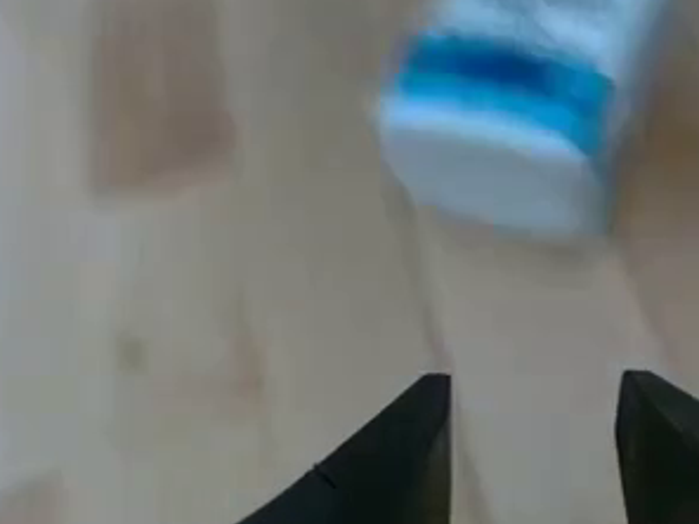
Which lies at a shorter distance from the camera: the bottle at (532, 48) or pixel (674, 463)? pixel (674, 463)
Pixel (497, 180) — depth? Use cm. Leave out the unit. 16.0
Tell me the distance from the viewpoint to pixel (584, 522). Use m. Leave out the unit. 0.143
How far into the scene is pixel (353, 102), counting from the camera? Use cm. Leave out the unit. 21.6
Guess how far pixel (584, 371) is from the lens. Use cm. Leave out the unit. 15.6
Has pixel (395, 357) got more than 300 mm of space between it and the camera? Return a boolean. false
